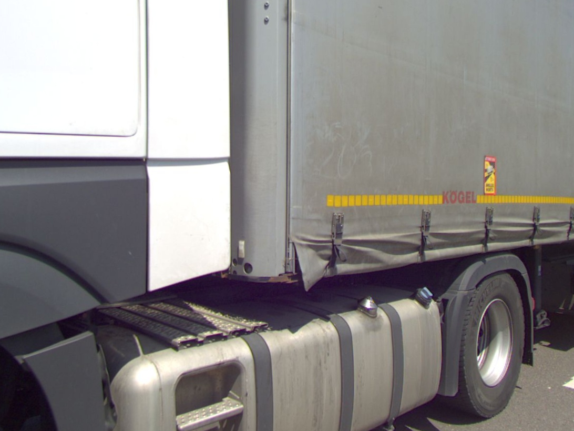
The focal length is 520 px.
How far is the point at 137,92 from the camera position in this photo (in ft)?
5.34

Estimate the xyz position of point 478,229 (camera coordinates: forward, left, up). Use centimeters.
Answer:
(343, -120, -8)

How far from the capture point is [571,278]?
5.72 m

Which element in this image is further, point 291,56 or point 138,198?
point 291,56

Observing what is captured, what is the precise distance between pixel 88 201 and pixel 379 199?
152 centimetres

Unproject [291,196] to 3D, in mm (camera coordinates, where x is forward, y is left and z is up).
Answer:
(2076, -17, 75)

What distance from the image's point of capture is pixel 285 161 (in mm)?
2425

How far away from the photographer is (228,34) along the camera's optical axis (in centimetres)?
186

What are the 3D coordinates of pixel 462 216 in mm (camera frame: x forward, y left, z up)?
(3297, -1060, -5)

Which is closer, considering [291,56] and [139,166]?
[139,166]

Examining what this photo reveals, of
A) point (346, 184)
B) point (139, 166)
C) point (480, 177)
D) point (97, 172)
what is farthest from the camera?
point (480, 177)

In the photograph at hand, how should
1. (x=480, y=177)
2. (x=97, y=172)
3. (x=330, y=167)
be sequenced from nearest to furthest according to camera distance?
(x=97, y=172)
(x=330, y=167)
(x=480, y=177)

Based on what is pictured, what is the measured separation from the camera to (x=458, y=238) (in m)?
3.28

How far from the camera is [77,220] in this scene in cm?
152

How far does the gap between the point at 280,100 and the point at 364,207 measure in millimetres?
952

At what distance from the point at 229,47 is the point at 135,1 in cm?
43

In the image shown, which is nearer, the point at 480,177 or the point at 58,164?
the point at 58,164

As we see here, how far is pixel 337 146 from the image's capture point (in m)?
2.45

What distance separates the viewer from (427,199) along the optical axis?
296 cm

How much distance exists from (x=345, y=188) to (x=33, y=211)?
1.47 meters

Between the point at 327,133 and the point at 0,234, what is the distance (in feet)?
4.52

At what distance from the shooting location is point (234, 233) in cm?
270

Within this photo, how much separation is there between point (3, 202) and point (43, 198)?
4.7 inches
